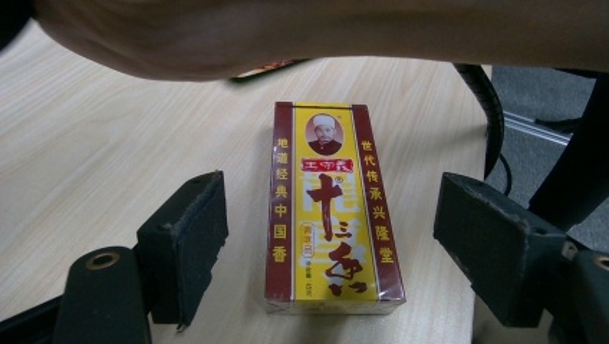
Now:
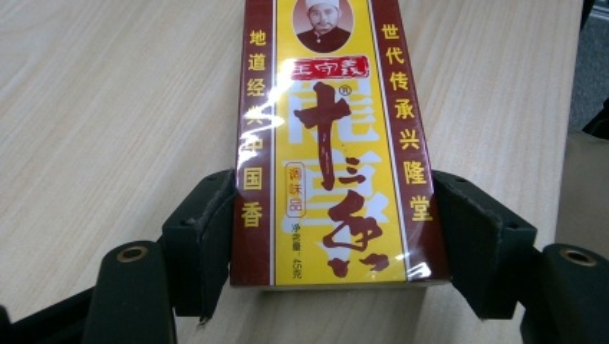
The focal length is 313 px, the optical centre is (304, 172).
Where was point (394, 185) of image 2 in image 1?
[369, 240]
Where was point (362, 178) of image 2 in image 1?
[350, 234]
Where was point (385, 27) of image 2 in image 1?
[363, 142]
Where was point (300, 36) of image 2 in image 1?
[310, 144]
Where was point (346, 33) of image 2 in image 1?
[339, 144]
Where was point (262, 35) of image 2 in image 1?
[285, 141]
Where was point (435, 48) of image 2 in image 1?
[395, 155]
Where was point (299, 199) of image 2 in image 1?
[310, 246]
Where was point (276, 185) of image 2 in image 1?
[295, 236]
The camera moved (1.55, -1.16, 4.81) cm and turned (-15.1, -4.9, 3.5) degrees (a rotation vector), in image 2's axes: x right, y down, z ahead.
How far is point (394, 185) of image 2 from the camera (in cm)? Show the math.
In image 1: (369, 240)
Lens distortion: small
Without the rotation = (369, 240) rotated by (15.1, 4.9, -3.5) degrees = (398, 152)
Disparity in y = 152 - 185 = -33 px
Pixels from centre = 152 - 172 = -20 px
Depth = (focal length × move down - pixels from centre × move ahead) / disparity = (313 × (-1.16) - (-20) × 4.81) / (-33) = (-363.08 - (-96.2)) / (-33) = -266.88 / (-33) = 8.1 cm
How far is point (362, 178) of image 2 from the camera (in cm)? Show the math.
In image 1: (350, 234)
Lens distortion: small
Without the rotation = (350, 234) rotated by (15.1, 4.9, -3.5) degrees = (378, 147)
Disparity in y = 147 - 178 = -31 px
Pixels from centre = 147 - 172 = -25 px
Depth = (focal length × move down - pixels from centre × move ahead) / disparity = (313 × (-1.16) - (-25) × 4.81) / (-31) = (-363.08 - (-120.25)) / (-31) = -242.83 / (-31) = 7.8 cm
